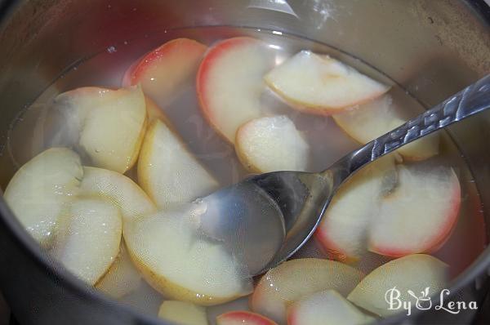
How long is the apple slice at [184, 259]?
5.9 centimetres

Tell me if the apple slice at [184, 259] is wider than 2 centimetres.
Yes

depth of the apple slice at [184, 259]
43.3 centimetres

